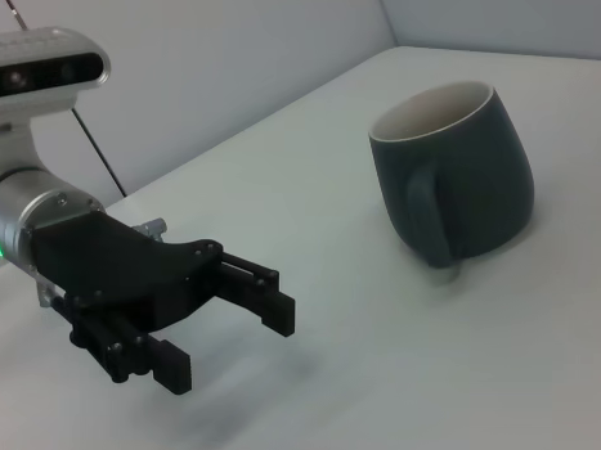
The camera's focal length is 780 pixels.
[request] Q: distance between the spot at pixel <502, 154> and the spot at pixel <546, 184>?
A) 4.2 cm
B) 29.9 cm
C) 15.6 cm
D) 8.1 cm
[reply] D
[request] depth of the spot at pixel <502, 154>
A) 46.0 cm
B) 15.7 cm
C) 26.8 cm
[reply] A
[request] How far is the spot at pixel <277, 162> from me, looking through this camera?
A) 77.5 cm
B) 38.2 cm
[reply] A
[request] Is the spot at pixel <528, 300> farther from the camera than the spot at pixel <228, 70>?
A) No
B) Yes
[reply] A
[request] What is the distance between the camera and the spot at pixel <413, 143>?
A) 45.0 cm
B) 21.5 cm
[reply] A
[request] Estimate the camera's range to the spot at pixel <104, 414>.
A) 49.7 cm
B) 9.5 cm
C) 16.5 cm
D) 28.7 cm
[reply] A
[request] Give me the range from the camera to the spot at pixel <546, 184>.
A) 89.5 cm
B) 52.5 cm
[reply] B
